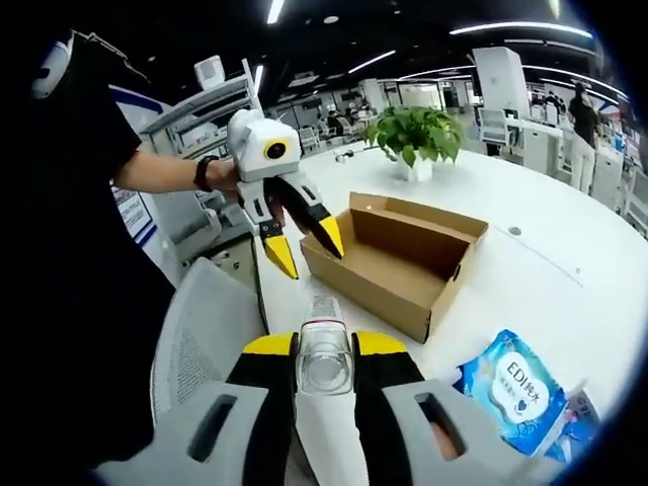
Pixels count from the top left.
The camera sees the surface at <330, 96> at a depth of 203 inches.
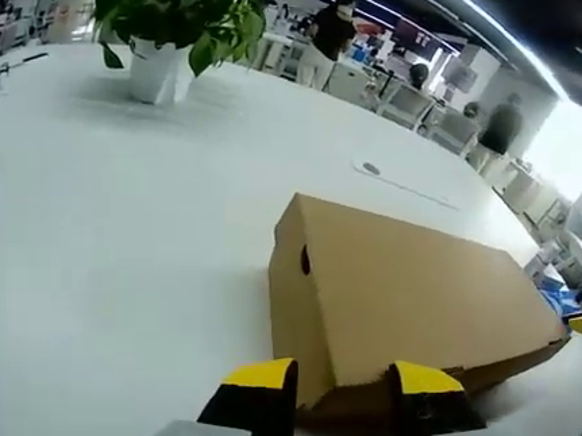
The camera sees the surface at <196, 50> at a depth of 15 inches.
